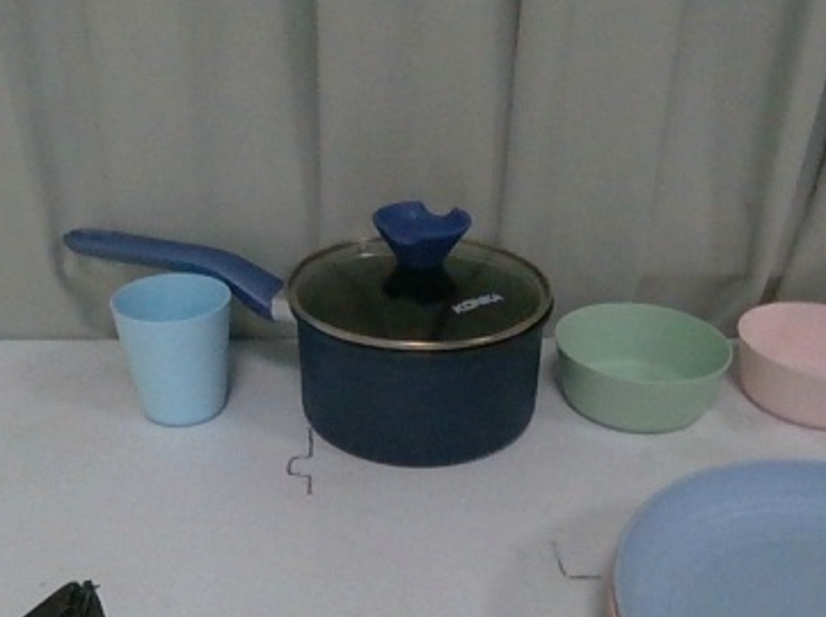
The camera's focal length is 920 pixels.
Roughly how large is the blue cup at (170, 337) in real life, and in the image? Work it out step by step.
Actual size ≈ 10.1 cm
Opposite edges: (170, 273), (170, 423)
Size in pixels = 423 - 273 = 150 px
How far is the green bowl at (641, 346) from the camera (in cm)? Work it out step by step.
Actual size ≈ 11.0 cm
Opposite edges: (559, 367), (726, 367)
Size in pixels = 726 - 559 = 167 px
Depth = focal length · actual size / size in pixels = 920 · 11.0 / 167 = 60.6 cm
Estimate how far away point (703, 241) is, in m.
0.669
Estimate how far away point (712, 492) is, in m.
0.481
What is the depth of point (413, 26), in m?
0.563
